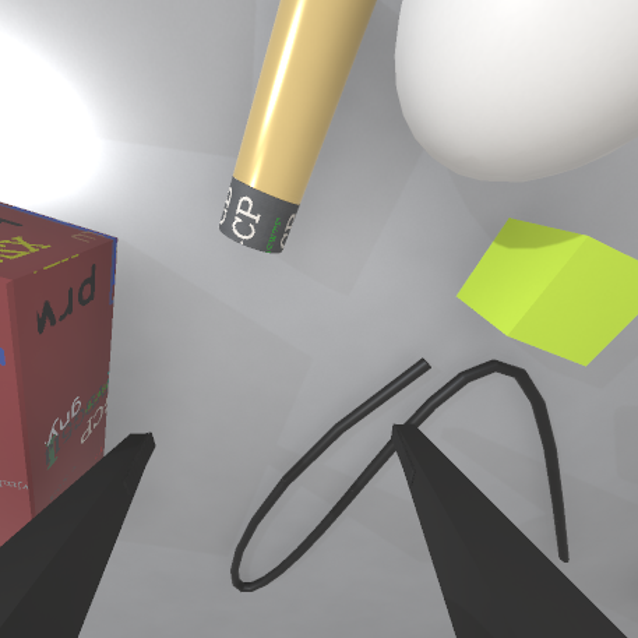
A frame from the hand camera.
how far away is the block near (x=559, y=289) from the camera in this shot
In cm, please.
Roughly 8.9 centimetres from the viewpoint.
The battery near (x=302, y=80) — depth? In cm, please.
Maybe 7.0 centimetres.
The ball near (x=542, y=46) is how far from the camera? In cm, please.
I'd estimate 4.7 centimetres.
How far is the surface at (x=380, y=176) from me, looking through this camera? In cm, please.
That's 10.0 centimetres.
does the surface at (x=334, y=377) exceed 29 centimetres in distance from the camera
no
Which is the more faraway one, the surface at (x=207, y=514) or the surface at (x=420, y=286)?
That's the surface at (x=207, y=514).
In terms of distance from the camera, does the surface at (x=404, y=506) exceed the surface at (x=120, y=147)?
yes
Estimate the real-world distance between the block near (x=559, y=289) and the surface at (x=207, y=514). In cm, please.
My estimate is 20.2 centimetres.
